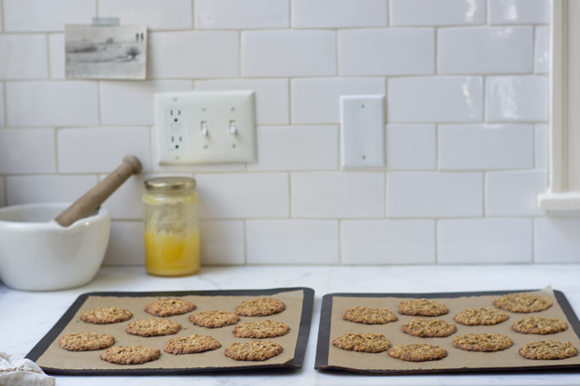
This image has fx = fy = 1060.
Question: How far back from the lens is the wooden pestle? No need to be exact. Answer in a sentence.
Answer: I'd say 1.6 m.

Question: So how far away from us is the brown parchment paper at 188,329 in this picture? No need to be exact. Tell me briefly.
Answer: Around 1.4 m.

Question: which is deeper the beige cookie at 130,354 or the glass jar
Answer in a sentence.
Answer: The glass jar is further.

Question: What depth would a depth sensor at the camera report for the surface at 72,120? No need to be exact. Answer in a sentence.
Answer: The depth is 1.8 m.

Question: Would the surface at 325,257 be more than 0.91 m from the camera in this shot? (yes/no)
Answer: Yes.

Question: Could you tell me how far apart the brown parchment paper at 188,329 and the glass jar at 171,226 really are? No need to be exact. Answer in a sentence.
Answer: The distance is about 0.3 m.

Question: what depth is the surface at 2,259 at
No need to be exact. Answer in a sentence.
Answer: That's 1.6 m.

